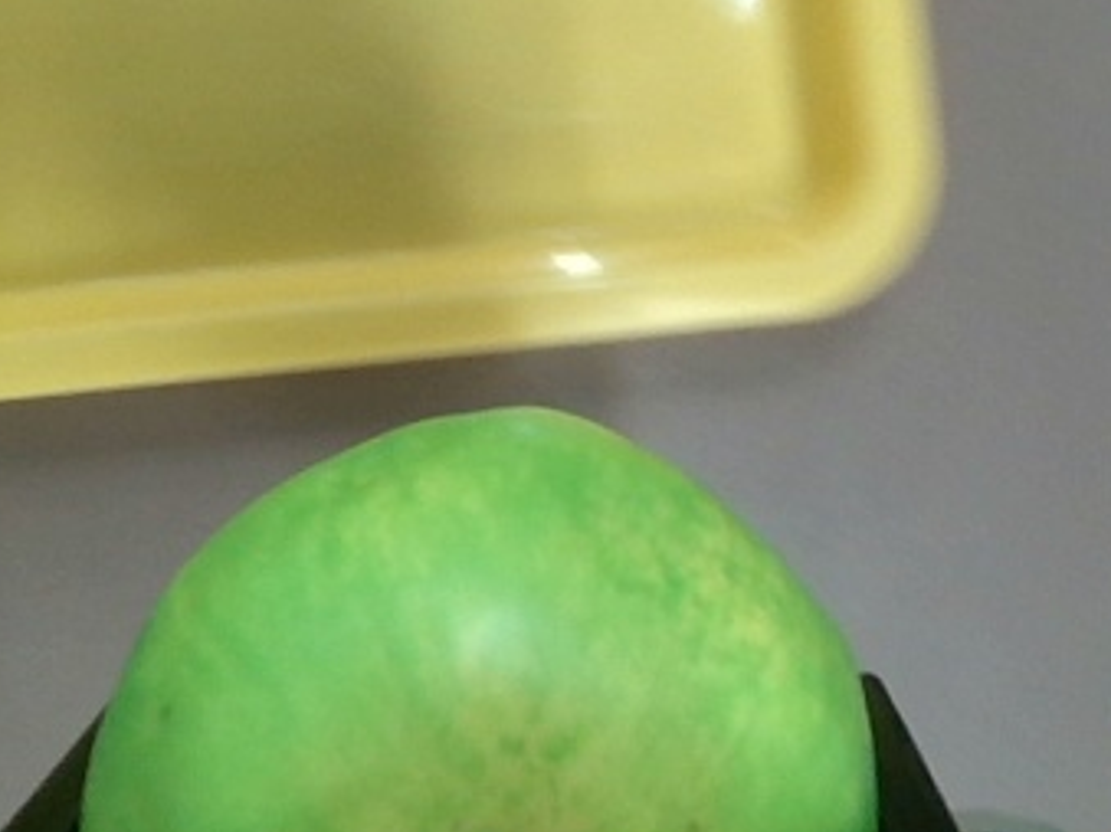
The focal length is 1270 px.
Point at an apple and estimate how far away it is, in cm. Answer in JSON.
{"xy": [486, 735], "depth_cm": 10.3}
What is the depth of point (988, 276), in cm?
31.8
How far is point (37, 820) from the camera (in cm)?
12.1
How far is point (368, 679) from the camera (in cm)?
10.5
